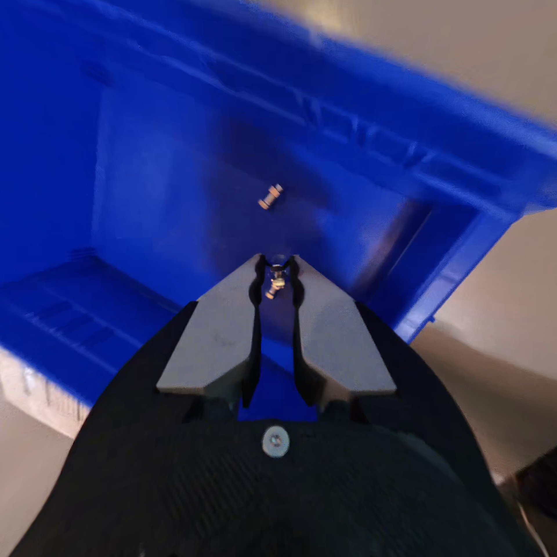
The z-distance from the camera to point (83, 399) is 15 cm.
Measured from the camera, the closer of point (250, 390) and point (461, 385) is point (250, 390).
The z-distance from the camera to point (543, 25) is 12 cm.
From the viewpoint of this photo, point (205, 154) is 18 cm away.
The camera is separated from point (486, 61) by 13 cm.
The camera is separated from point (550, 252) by 15 cm.
